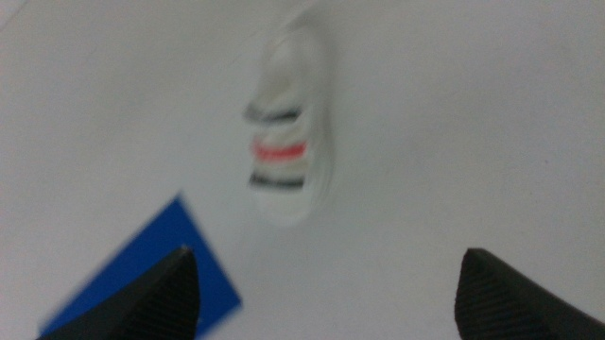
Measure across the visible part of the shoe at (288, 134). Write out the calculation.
True size: about 15.3 cm
Edges: (288, 225), (290, 21)
Apparent size = sqrt((290 - 288)^2 + (225 - 21)^2) = 204 px
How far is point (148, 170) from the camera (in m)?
0.362
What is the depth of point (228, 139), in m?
0.336
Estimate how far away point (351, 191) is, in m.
0.298
